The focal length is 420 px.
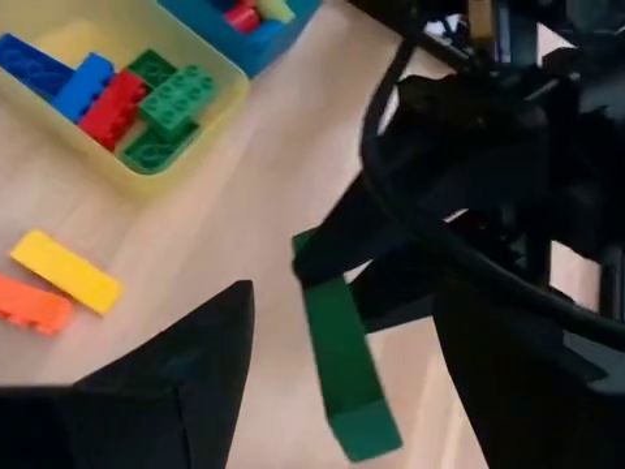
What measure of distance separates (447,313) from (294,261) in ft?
0.183

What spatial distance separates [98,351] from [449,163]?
11.01 inches

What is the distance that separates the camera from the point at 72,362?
11.46 inches

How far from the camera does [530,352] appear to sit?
0.226ft

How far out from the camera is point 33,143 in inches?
12.93

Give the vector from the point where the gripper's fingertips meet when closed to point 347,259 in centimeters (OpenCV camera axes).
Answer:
(0.3, -1.0, 2.4)

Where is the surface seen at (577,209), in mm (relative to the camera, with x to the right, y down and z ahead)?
(91, -9, 146)

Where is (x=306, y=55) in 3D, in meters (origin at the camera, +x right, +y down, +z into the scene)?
(-0.007, -0.196, 0.461)

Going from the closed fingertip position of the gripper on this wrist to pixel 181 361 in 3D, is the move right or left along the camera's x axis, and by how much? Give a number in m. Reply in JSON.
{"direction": "left", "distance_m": 0.028}

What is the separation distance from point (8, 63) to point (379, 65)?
366 millimetres

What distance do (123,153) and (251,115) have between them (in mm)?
130

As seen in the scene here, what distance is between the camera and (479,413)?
85 millimetres

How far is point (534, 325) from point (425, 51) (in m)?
0.517

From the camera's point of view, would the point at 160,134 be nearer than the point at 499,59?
No

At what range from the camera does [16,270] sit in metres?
0.296

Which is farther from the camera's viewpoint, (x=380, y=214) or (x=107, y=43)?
(x=107, y=43)

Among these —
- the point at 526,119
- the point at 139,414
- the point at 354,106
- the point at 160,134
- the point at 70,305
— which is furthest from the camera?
the point at 354,106

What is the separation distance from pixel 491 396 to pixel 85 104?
1.106 ft

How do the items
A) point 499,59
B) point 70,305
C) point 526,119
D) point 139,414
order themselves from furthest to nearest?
1. point 70,305
2. point 499,59
3. point 526,119
4. point 139,414

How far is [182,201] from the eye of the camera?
0.358 m

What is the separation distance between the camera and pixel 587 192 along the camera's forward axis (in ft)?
0.464

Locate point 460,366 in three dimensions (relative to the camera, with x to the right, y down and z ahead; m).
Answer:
(0.032, 0.029, 0.093)

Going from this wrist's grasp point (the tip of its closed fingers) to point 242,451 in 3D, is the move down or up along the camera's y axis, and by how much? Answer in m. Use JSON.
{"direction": "down", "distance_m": 0.142}

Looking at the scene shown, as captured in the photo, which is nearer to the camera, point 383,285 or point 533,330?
point 533,330

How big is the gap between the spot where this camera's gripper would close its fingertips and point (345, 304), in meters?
0.015

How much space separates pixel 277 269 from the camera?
36.8 cm

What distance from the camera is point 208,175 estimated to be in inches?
14.73
